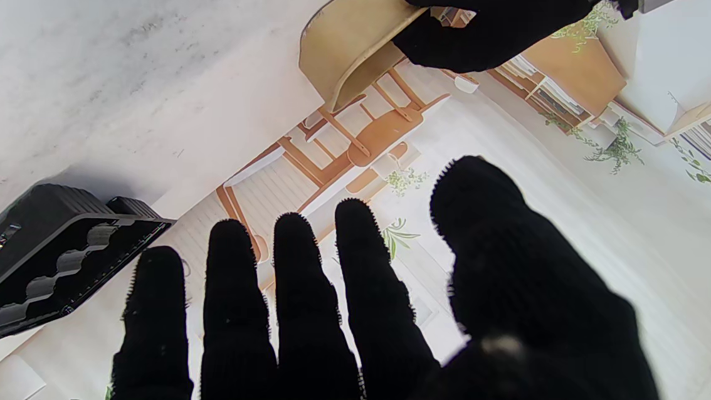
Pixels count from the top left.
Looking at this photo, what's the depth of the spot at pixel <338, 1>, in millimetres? In camera coordinates, the spot at pixel <338, 1> has a depth of 300 millimetres.
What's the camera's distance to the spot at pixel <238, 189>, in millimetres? The camera sees the spot at pixel <238, 189> at a depth of 573 millimetres.
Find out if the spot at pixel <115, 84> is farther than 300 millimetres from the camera No.
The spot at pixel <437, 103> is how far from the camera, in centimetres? Looking through the camera, the spot at pixel <437, 103> is about 71.4 centimetres away.
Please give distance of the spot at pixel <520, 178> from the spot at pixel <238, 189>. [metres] The distance of the spot at pixel <520, 178> from the spot at pixel <238, 189> is about 0.538 metres.
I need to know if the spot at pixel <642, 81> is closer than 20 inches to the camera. No.
